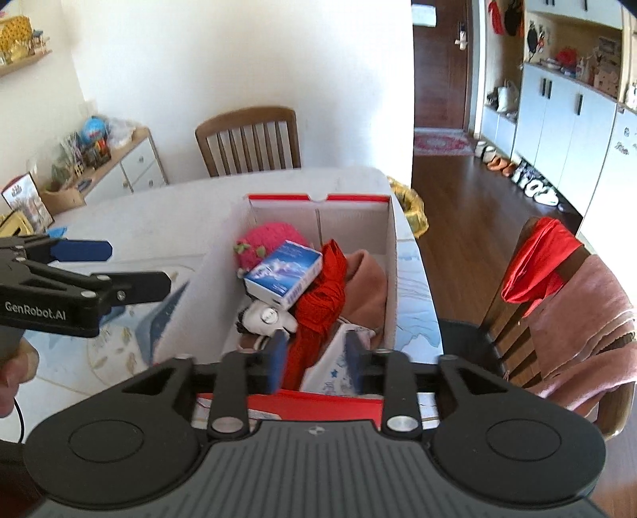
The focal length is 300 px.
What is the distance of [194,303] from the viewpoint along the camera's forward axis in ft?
0.995

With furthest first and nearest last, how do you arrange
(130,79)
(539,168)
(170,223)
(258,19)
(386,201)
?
(539,168), (130,79), (258,19), (170,223), (386,201)

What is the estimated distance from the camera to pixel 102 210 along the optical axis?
0.717 m

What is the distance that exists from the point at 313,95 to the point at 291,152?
0.281m

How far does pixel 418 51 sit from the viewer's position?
2.153 m

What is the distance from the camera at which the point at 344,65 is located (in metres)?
1.050

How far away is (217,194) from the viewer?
0.656 m

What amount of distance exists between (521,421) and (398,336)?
311mm

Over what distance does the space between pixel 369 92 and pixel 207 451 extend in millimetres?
1371

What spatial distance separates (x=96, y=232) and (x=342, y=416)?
768 millimetres

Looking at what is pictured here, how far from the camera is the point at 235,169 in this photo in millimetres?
1306

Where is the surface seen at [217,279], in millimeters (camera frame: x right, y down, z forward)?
(-121, 16, 353)

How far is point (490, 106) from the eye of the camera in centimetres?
218.7

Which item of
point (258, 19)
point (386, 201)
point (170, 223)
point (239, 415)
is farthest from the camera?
point (258, 19)

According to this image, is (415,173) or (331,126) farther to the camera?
(415,173)

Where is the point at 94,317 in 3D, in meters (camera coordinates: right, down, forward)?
(-0.100, 0.023, 0.105)

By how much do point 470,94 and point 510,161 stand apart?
909mm

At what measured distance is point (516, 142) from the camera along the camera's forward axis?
191.2 centimetres

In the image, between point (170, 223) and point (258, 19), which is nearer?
point (170, 223)

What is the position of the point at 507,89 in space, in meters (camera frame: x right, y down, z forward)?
(1.725, -1.595, 1.920)

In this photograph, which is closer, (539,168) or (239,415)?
(239,415)

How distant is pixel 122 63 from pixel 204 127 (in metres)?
0.606

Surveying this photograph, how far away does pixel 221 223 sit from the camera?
0.568 meters
